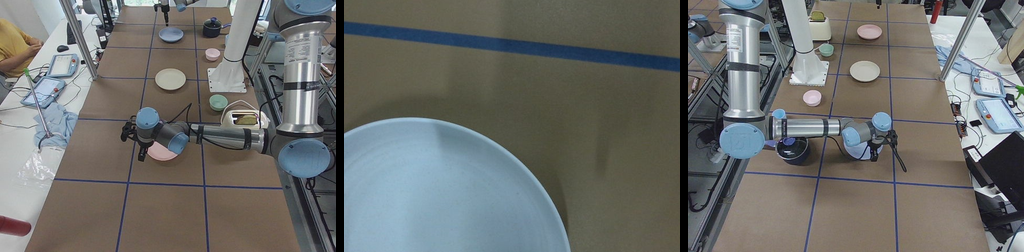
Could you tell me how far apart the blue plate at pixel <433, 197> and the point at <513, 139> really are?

79 mm.

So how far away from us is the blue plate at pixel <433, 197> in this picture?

214 mm.

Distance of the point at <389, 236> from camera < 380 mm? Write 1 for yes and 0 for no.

1

